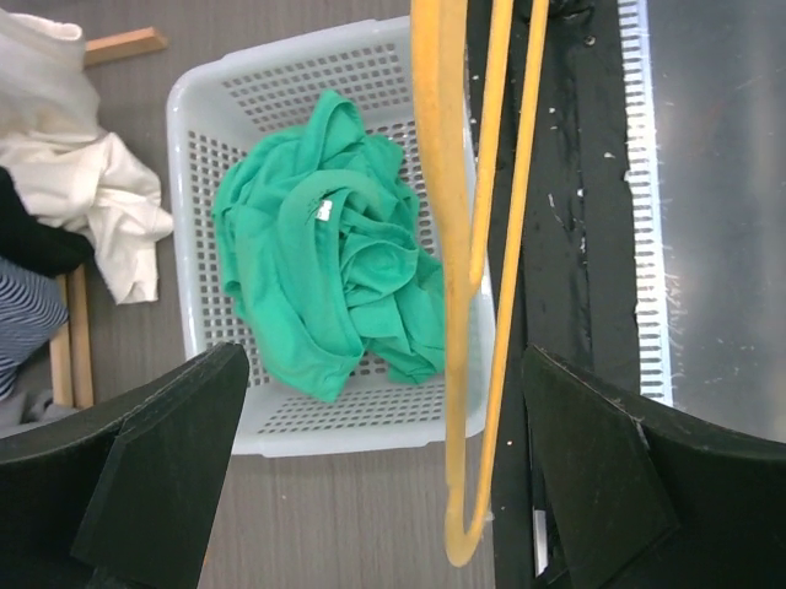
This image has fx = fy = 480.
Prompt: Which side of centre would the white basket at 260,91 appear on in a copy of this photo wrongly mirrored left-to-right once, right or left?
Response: right

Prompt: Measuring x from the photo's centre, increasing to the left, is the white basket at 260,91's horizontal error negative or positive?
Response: positive

